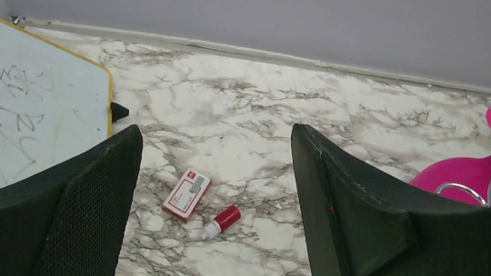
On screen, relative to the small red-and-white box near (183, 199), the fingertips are higher.
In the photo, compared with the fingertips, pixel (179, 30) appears higher.
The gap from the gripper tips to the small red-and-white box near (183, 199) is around 34.5 cm.
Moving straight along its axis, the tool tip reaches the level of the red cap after 8.6 cm.
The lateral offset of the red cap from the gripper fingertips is 0.2 cm right.
